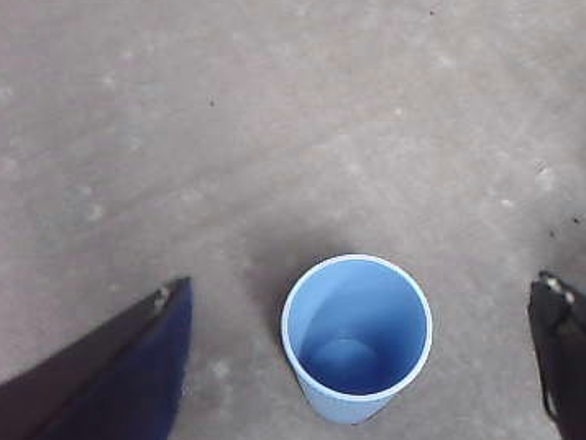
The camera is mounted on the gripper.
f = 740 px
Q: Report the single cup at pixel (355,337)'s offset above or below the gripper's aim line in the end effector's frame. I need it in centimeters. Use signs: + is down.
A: 22.6
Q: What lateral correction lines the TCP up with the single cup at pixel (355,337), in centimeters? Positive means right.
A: -0.6
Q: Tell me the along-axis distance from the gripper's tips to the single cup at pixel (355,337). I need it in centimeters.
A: 31.5
